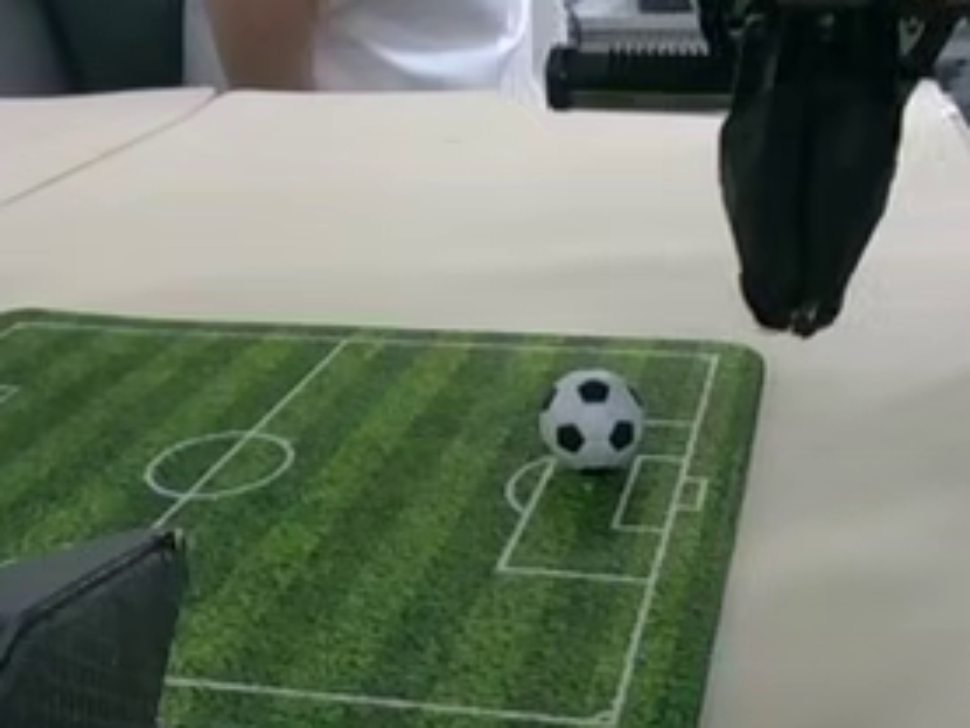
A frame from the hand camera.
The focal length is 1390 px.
the soccer ball est. width - 2 cm
camera range to the soccer ball - 30 cm
